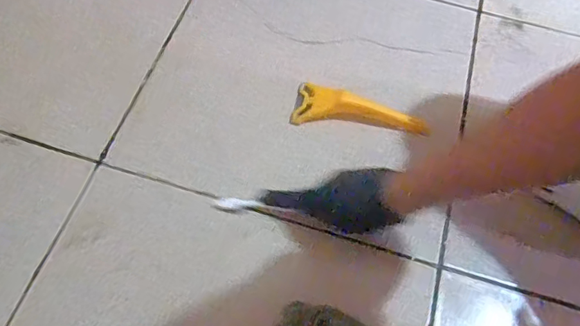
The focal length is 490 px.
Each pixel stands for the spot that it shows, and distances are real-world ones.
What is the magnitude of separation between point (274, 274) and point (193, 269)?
85mm

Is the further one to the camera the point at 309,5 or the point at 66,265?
the point at 309,5

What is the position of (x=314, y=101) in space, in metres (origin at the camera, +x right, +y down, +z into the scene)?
(0.030, -0.075, 0.599)

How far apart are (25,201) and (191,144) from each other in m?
0.195

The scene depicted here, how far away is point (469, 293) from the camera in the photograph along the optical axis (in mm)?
529

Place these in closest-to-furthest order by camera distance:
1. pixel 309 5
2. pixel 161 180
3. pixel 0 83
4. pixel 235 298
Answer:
pixel 235 298, pixel 161 180, pixel 0 83, pixel 309 5

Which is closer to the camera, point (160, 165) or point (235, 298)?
point (235, 298)

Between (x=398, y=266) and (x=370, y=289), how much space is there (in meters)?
0.042

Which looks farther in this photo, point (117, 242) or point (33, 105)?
point (33, 105)

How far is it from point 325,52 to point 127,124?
274mm

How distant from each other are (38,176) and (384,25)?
49.1cm

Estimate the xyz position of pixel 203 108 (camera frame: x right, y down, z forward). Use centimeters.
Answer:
(-10.8, -6.8, 61.3)

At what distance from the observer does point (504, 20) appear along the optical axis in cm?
72.1

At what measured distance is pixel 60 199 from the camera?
0.553 m

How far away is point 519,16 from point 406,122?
0.299 meters

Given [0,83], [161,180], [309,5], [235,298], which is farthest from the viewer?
[309,5]

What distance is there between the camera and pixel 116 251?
0.523 metres

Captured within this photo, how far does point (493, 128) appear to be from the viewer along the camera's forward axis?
0.601 m

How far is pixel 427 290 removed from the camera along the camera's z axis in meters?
0.526

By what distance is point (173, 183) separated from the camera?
55.7cm

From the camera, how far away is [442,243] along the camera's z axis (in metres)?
0.548

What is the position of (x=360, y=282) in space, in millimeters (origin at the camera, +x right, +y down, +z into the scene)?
(75, 128, 523)

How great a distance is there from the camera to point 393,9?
71.2 cm
